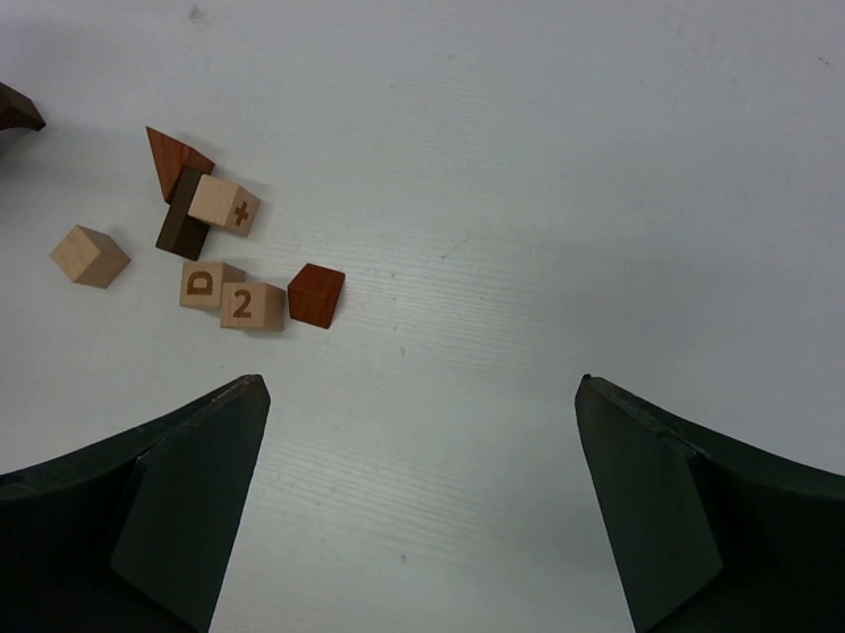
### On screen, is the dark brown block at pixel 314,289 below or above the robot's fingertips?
above

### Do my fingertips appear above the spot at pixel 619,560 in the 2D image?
yes

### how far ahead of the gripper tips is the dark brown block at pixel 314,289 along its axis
15.1 cm

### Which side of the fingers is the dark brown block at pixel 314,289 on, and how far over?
left by 6.8 cm

